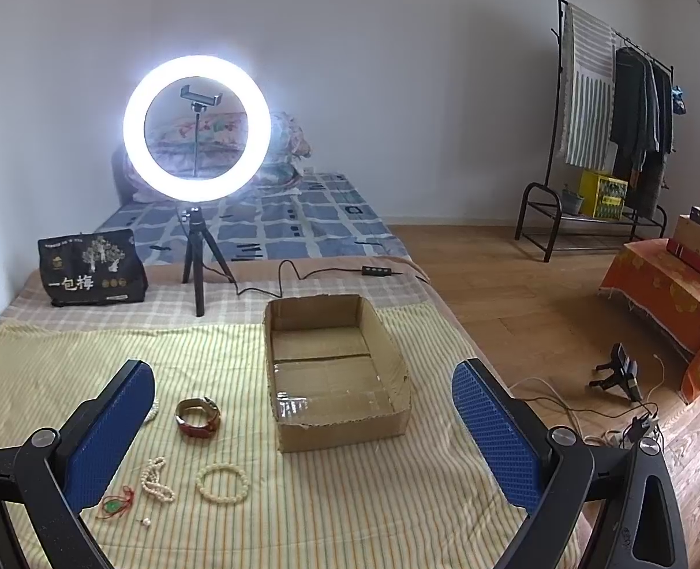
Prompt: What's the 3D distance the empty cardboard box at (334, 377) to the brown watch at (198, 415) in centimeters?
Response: 20.3 cm

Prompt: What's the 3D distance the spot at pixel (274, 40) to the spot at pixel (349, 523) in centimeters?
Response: 189.9 cm

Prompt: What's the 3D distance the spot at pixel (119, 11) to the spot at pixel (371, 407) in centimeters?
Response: 162.9 cm

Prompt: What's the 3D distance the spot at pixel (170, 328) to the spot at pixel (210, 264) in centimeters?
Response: 26.3 cm

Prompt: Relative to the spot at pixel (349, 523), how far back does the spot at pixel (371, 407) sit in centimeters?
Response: 14.5 cm

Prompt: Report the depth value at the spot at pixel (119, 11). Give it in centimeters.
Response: 88.4 cm

